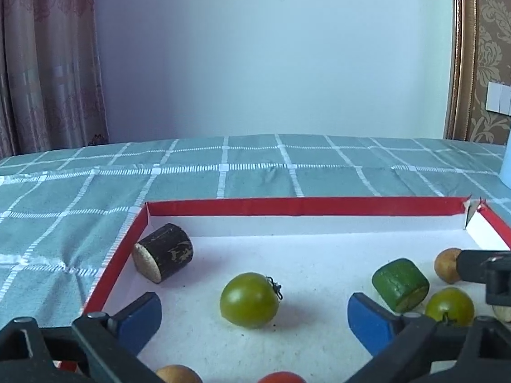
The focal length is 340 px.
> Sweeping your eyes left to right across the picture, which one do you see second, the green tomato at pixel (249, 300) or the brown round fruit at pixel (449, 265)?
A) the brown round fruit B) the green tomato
A
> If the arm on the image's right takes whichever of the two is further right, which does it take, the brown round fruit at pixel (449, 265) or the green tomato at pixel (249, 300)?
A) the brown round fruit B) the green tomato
A
